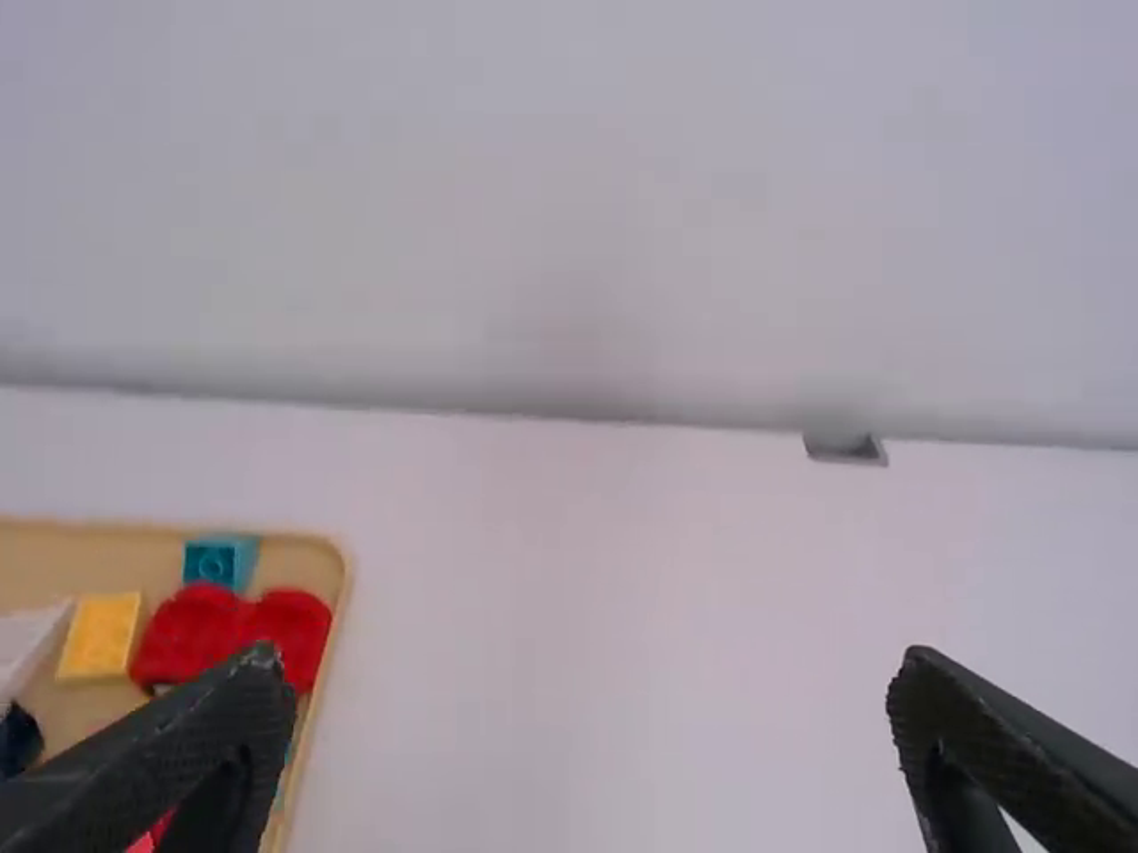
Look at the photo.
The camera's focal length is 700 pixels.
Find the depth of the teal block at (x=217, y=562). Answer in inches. Maybe 16.2 inches.
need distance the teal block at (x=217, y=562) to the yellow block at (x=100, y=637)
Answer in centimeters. My estimate is 6.8 centimeters.
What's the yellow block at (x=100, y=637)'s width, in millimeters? Close to 37 millimeters.
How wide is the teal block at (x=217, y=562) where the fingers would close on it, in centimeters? Probably around 2.8 centimeters.
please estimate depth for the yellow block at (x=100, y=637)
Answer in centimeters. Its depth is about 37.6 centimeters.
